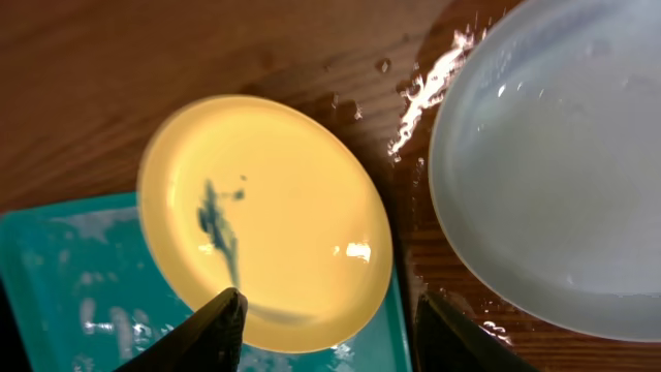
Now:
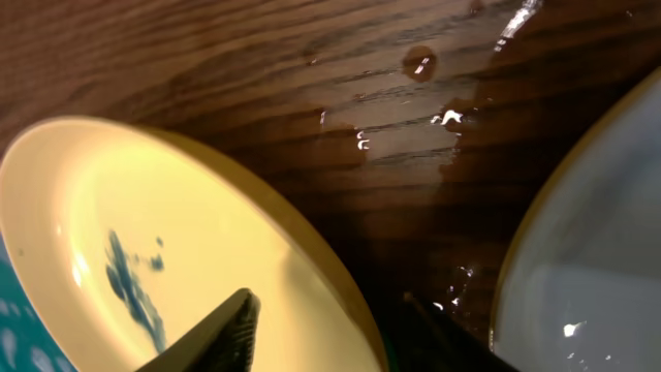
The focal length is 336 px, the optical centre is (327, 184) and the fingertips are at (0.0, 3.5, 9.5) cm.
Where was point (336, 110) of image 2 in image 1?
[342, 93]
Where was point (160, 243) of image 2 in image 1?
[244, 178]
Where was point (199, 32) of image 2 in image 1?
[263, 59]
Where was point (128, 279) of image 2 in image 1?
[214, 214]
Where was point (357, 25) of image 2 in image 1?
[350, 50]
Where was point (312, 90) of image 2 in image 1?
[328, 85]
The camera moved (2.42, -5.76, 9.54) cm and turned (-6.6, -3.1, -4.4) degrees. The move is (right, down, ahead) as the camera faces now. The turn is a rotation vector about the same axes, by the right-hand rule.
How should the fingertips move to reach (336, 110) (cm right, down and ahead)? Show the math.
Same point in image 1: (342, 93)
Lens distortion: small
Corrected for the turn = (342, 93) rotated by (6.6, 3.1, 4.4) degrees = (370, 52)
Disparity in y = 52 - 110 = -58 px
Pixels from centre = 52 - 184 = -132 px
Depth = (focal length * move down - pixels from centre * move ahead) / disparity = (336 * (-5.76) - (-132) * 9.54) / (-58) = (-1935.36 - (-1259.28)) / (-58) = -676.08 / (-58) = 11.7 cm
Right of the camera = (x - centre x) * depth / focal length = (336 - 327) * 11.7 / 336 = 0.3 cm
Down from the camera = (y - centre y) * depth / focal length = (110 - 184) * 11.7 / 336 = -2.6 cm
From the fingertips = (right, down, depth) - fingertips = (0.3, -2.6, 11.7) - (0.0, 3.5, 9.5) = (0.3, -6.1, 2.2) cm
If I closed now, would that point be between the fingertips? no
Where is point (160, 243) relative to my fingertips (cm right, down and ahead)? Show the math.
Same point in image 1: (244, 178)
Lens distortion: small
Corrected for the turn = (244, 178) rotated by (6.6, 3.1, 4.4) degrees = (265, 134)
Disparity in y = 134 - 243 = -109 px
Pixels from centre = 134 - 184 = -50 px
Depth = (focal length * move down - pixels from centre * move ahead) / disparity = (336 * (-5.76) - (-50) * 9.54) / (-109) = (-1935.36 - (-477)) / (-109) = -1458.36 / (-109) = 13.4 cm
Right of the camera = (x - centre x) * depth / focal length = (160 - 327) * 13.4 / 336 = -6.7 cm
Down from the camera = (y - centre y) * depth / focal length = (243 - 184) * 13.4 / 336 = 2.4 cm
From the fingertips = (right, down, depth) - fingertips = (-6.7, 2.4, 13.4) - (0.0, 3.5, 9.5) = (-6.7, -1.1, 3.9) cm
If I closed now, would that point be between the fingertips? no
